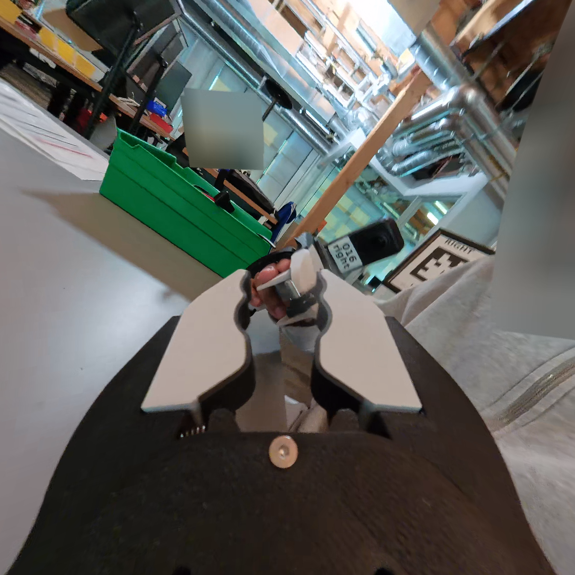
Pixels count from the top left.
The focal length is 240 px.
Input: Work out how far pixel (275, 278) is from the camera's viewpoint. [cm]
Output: Approx. 20.8 centimetres.
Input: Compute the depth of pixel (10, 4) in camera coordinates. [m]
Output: Approx. 1.456 metres.
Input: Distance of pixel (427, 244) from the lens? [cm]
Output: Approx. 89.6 centimetres.
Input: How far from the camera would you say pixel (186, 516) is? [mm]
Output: Approx. 42 millimetres.
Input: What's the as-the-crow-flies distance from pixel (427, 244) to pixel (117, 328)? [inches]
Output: Approx. 38.5 inches.
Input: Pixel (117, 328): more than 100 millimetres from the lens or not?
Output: Yes.
